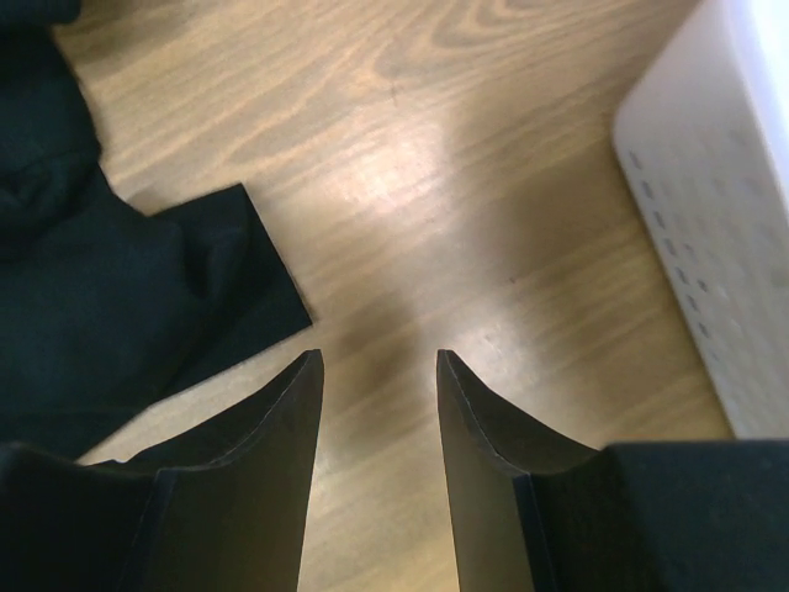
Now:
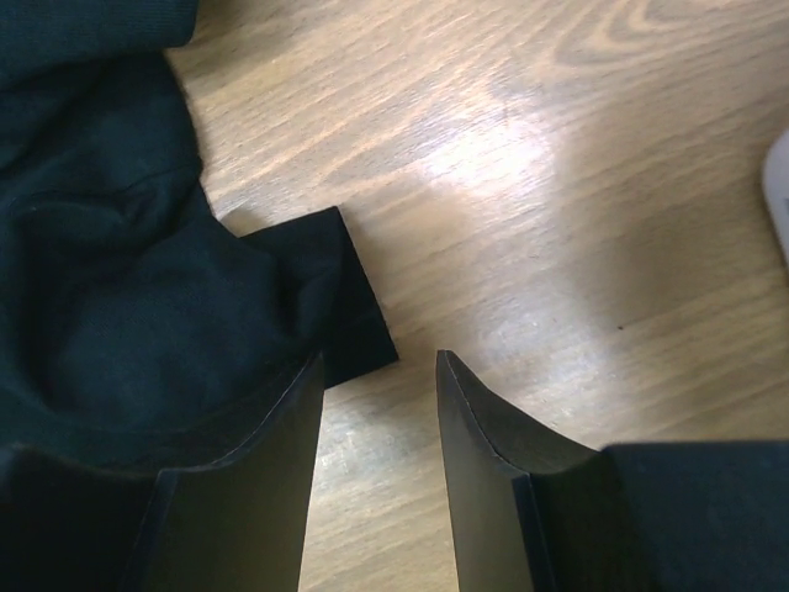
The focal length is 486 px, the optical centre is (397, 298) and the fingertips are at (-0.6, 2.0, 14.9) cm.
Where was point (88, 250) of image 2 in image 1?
out of view
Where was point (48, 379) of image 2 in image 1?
out of view
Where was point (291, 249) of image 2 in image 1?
[199, 225]
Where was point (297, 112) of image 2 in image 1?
[196, 95]
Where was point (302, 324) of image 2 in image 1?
[213, 289]
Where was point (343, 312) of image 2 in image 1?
[256, 284]
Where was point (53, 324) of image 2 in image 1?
out of view
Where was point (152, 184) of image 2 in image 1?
[47, 166]
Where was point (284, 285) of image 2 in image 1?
[193, 258]
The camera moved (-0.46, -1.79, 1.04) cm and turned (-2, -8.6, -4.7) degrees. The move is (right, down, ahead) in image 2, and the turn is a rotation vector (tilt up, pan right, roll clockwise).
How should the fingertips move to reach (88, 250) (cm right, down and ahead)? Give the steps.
In image 1: out of view, so can't triangulate
Depth by eye: about 14.6 cm
Right of the camera = (x - centre x) * depth / focal length = (88 - 397) * 14.6 / 486 = -9.3 cm
Down from the camera = (y - centre y) * depth / focal length = (250 - 298) * 14.6 / 486 = -1.4 cm
From the fingertips = (right, down, depth) - fingertips = (-9.3, -1.4, 14.6) - (-0.6, 2.0, 14.9) = (-8.7, -3.4, -0.3) cm
Between the fingers? no
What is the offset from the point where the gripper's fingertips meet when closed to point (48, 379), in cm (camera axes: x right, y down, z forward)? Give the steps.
In image 1: out of view, so can't triangulate
Depth by eye: about 13.4 cm
Right of the camera: about -9.8 cm
Down from the camera: about 2.3 cm
From the fingertips = (right, down, depth) - fingertips = (-9.8, 2.3, 13.4) - (-0.6, 2.0, 14.9) = (-9.2, 0.3, -1.5) cm
Between the fingers? no
